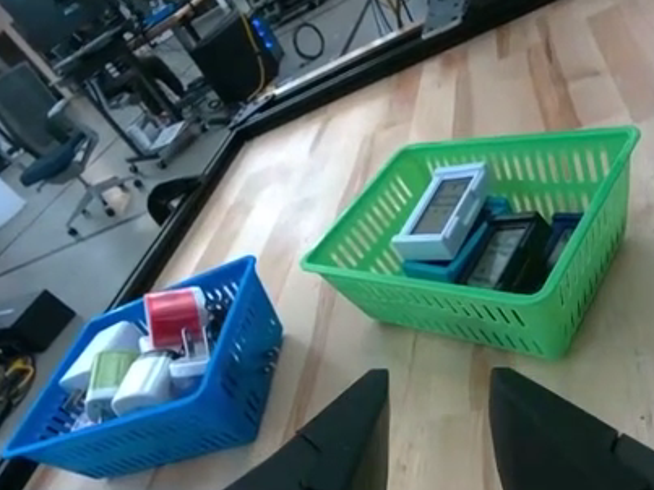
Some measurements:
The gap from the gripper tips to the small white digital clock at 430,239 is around 17cm.
